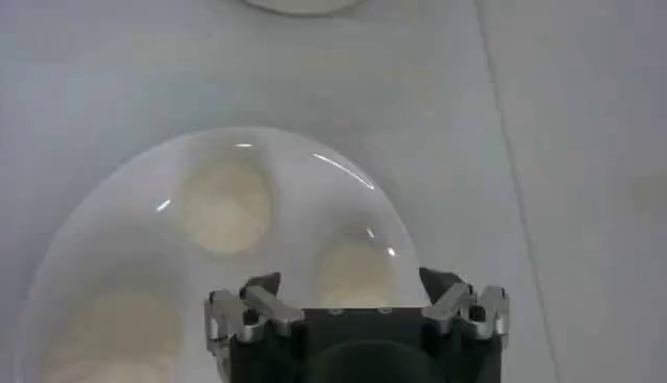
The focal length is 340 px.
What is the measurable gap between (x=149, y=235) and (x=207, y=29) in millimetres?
204

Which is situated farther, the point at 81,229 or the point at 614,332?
the point at 614,332

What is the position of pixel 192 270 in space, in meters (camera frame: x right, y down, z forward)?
(-0.117, 0.060, 0.275)

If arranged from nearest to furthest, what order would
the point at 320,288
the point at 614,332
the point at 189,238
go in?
1. the point at 189,238
2. the point at 320,288
3. the point at 614,332

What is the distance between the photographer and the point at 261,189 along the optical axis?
306 mm

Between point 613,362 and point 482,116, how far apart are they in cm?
31.8

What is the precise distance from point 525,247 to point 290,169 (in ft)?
1.07

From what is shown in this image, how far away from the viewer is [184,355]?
26.2 centimetres

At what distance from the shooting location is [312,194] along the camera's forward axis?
0.33m

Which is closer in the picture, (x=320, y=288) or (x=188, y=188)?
(x=188, y=188)

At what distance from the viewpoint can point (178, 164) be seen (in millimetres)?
272

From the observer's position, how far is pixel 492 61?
0.48 metres

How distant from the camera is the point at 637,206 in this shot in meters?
0.34

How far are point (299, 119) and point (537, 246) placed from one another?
0.34 metres

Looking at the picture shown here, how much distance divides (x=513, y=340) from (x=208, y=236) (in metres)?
0.37

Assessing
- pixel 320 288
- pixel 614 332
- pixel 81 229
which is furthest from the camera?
pixel 614 332

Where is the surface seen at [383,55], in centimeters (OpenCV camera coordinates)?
(5.6, -16.9, 40.6)

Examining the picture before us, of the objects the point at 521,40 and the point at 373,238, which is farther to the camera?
the point at 521,40

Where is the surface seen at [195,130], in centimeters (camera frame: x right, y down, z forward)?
(-12.6, -5.9, 30.3)

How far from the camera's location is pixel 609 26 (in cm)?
34.6

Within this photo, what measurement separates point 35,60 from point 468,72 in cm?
46.4

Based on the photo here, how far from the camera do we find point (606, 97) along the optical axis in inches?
13.93

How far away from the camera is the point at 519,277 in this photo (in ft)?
1.39
